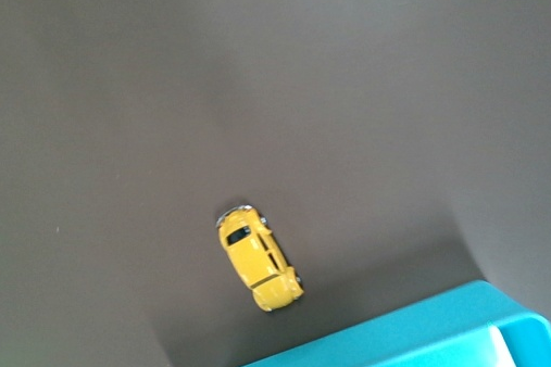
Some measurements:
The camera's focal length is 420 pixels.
Someone directly behind the camera, looking where it looks, wants to face the turquoise bin at (x=468, y=365). Should they turn right or left?
Options: right | left
right
If someone blew on the turquoise bin at (x=468, y=365) from the side facing away from the middle of the photo, which way would it drift in the image, right or left?
Options: right | left
left
